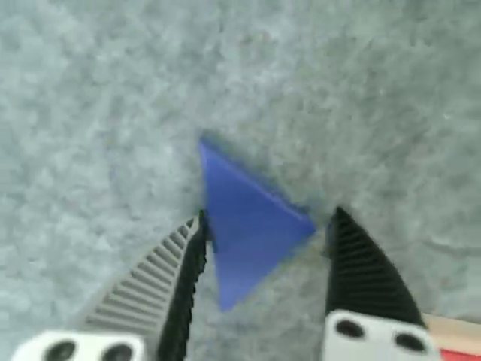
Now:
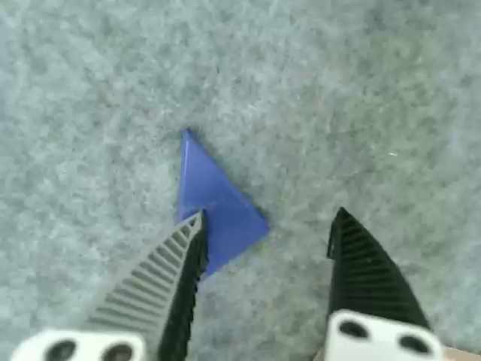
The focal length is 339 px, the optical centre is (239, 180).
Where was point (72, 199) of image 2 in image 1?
[73, 190]
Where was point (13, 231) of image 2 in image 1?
[18, 225]
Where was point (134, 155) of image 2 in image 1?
[134, 140]
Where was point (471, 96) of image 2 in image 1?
out of view
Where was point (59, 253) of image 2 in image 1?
[67, 245]
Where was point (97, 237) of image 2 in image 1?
[104, 228]
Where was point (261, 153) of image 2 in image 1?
[279, 130]
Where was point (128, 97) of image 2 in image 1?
[119, 74]
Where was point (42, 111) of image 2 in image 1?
[27, 96]
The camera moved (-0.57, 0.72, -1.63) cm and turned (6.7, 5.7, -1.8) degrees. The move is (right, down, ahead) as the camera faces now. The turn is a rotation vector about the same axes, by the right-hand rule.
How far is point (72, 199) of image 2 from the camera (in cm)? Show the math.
Same point in image 1: (73, 190)
Lens distortion: small
With the camera's turn undone = (73, 190) rotated by (-6.7, -5.7, 1.8) degrees = (26, 226)
Parallax in x = 26 − 72 = -46 px
Pixels from centre = 26 − 239 = -213 px
Depth = (focal length × move right − pixels from centre × move ahead) ÷ parallax = (339 × (-0.57) − (-213) × (-1.63)) ÷ (-46) = (-193.23 − 347.19) ÷ (-46) = -540.42 ÷ (-46) = 11.7 cm
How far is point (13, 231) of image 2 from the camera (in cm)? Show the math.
Same point in image 1: (18, 225)
Lens distortion: small
With the camera's turn undone = (18, 225) rotated by (-6.7, -5.7, 1.8) degrees = (-42, 263)
Parallax in x = -42 − 13 = -55 px
Pixels from centre = -42 − 239 = -281 px
Depth = (focal length × move right − pixels from centre × move ahead) ÷ parallax = (339 × (-0.57) − (-281) × (-1.63)) ÷ (-55) = (-193.23 − 458.03) ÷ (-55) = -651.26 ÷ (-55) = 11.8 cm
